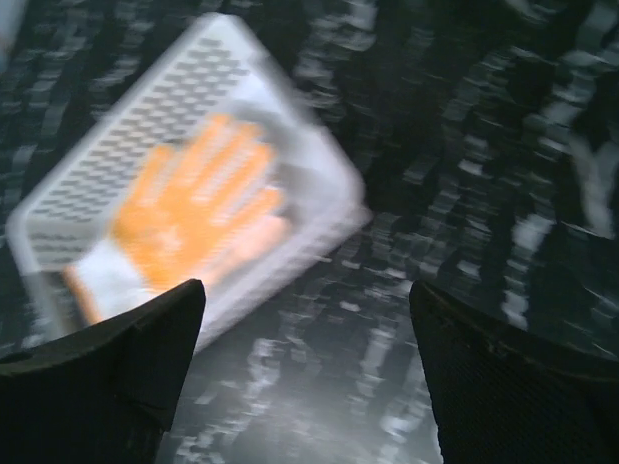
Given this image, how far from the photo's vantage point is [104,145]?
37.2cm

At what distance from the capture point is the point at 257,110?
15.22 inches

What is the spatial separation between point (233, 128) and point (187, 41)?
3.17 inches

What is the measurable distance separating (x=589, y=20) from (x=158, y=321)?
0.38m

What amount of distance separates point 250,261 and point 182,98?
0.17 meters

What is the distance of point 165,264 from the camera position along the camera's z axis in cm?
36.4

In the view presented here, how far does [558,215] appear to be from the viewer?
0.953 feet

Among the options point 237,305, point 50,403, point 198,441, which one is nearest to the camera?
point 50,403

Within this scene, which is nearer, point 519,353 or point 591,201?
point 519,353

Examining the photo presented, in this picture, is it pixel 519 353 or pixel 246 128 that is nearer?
pixel 519 353

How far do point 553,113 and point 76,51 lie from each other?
1.810 feet

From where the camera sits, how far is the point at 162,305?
4.38 inches

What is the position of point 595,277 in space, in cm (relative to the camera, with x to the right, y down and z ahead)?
(20.6, 3.3, 27.7)

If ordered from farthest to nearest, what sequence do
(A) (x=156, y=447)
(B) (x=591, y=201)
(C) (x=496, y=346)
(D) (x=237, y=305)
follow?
(D) (x=237, y=305) → (B) (x=591, y=201) → (A) (x=156, y=447) → (C) (x=496, y=346)

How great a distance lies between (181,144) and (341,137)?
0.570 ft

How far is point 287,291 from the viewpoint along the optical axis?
14.18 inches

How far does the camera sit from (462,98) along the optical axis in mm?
327

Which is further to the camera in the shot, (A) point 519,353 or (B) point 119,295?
(B) point 119,295

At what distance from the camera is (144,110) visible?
365 mm

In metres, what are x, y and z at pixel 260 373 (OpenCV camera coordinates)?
(-0.045, 0.130, 0.360)

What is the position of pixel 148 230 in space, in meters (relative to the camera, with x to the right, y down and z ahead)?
(-0.155, -0.001, 0.378)

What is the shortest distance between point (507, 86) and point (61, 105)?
51.8 centimetres

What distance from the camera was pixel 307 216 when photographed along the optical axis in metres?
0.36
